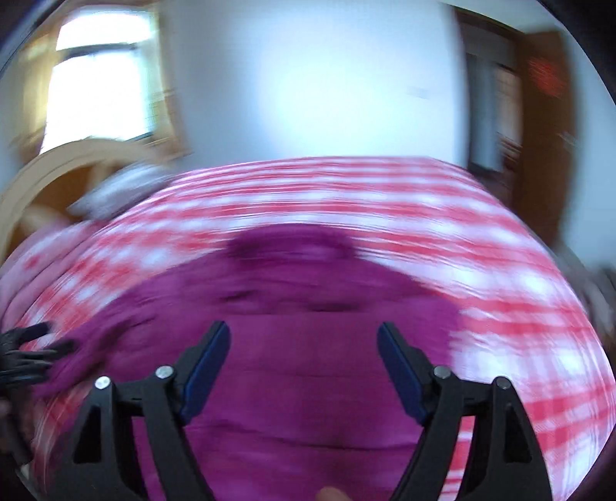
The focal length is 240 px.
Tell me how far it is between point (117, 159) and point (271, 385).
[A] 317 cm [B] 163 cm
[B]
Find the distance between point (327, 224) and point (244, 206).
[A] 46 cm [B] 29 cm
[B]
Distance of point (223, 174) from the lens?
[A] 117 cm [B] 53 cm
[A]
